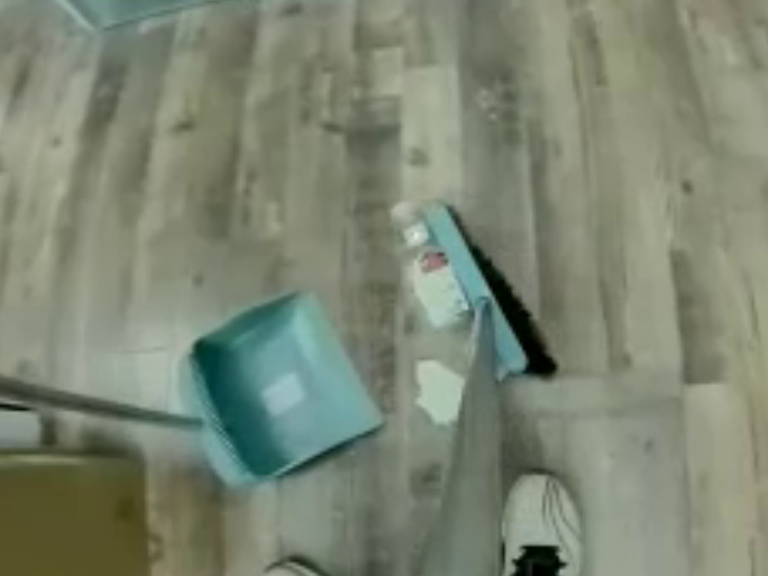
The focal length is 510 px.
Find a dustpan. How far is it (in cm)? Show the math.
Pixel: (274, 382)
Opposite edges: (202, 422), (345, 354)
Span in pixels = sqrt((345 - 202)^2 + (422 - 354)^2) = 158 px
Actual span ≈ 23.1 cm
Distance = focal length * actual span / span in pixels = 510 * 23.1 / 158 = 74.6 cm
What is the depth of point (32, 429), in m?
0.759
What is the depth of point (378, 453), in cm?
70.6
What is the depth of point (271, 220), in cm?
77.9
